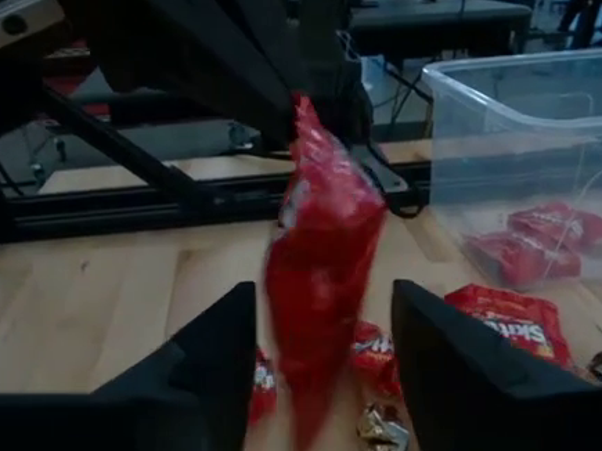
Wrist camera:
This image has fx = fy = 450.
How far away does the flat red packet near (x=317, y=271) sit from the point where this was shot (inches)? approx. 3.7 inches
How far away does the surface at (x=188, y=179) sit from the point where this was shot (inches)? approx. 18.2 inches
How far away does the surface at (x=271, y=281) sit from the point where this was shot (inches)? approx. 3.9 inches
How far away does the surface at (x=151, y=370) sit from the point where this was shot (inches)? approx. 2.5 inches
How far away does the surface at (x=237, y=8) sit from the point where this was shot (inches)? approx. 4.3 inches
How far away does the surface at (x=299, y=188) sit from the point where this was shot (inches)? approx. 3.7 inches
